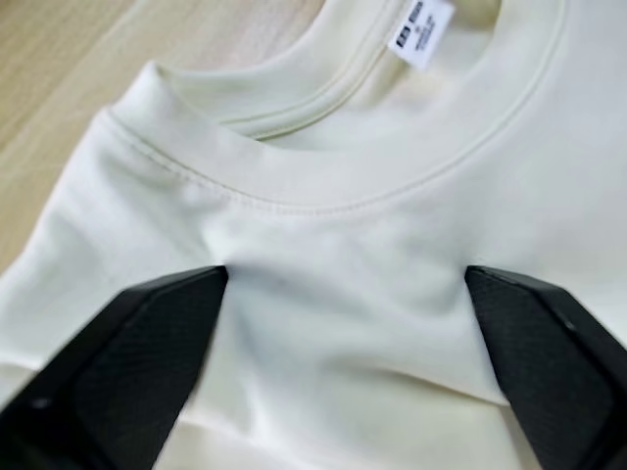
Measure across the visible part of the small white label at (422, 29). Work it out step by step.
Actual span ≈ 1.6 cm
Endpoints: (404, 18), (439, 39)
Span in pixels = √((439 − 404)² + (39 − 18)²) = 41 px
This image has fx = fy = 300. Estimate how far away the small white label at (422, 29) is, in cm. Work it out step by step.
Depth = focal length × actual span / span in pixels = 300 × 1.6 / 41 = 11.7 cm
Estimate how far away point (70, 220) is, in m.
0.094
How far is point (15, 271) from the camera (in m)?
0.092
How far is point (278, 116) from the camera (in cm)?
10.4
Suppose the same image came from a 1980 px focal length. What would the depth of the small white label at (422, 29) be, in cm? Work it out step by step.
Depth = focal length × actual span / span in pixels = 1980 × 1.6 / 41 = 77.3 cm
